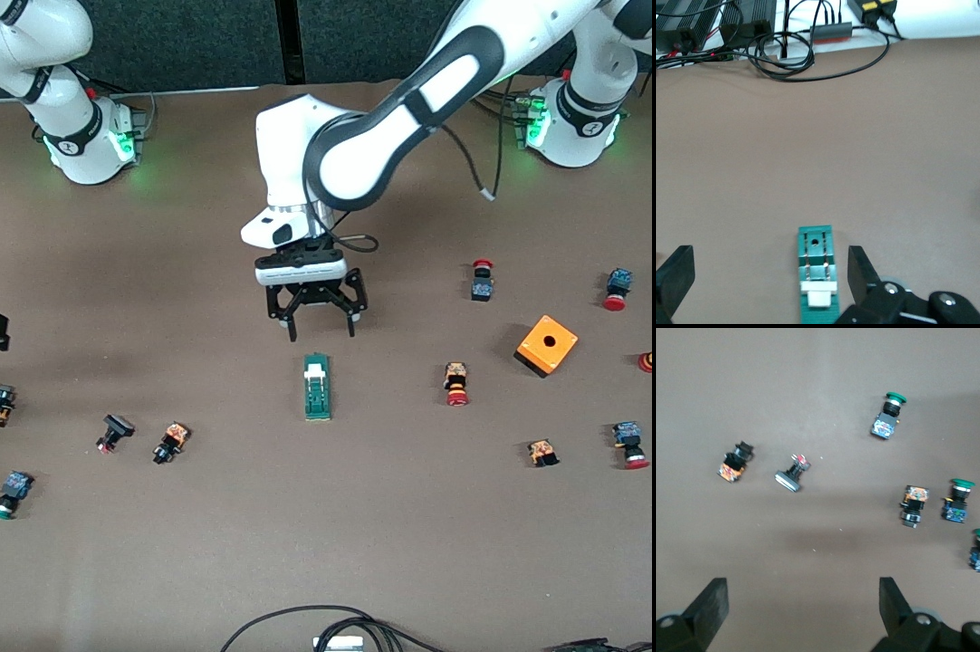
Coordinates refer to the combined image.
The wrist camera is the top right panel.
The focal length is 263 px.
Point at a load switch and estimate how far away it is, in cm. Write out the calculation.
Pixel: (816, 277)
Edge pixels: (799, 275), (836, 274)
Span in pixels = sqrt((836 - 799)^2 + (275 - 274)^2) = 37 px
Real span: about 4.2 cm
Distance from the camera = focal length * real span / span in pixels = 263 * 4.2 / 37 = 29.9 cm
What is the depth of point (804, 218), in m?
0.37
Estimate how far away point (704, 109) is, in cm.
52.1
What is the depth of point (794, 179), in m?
0.41
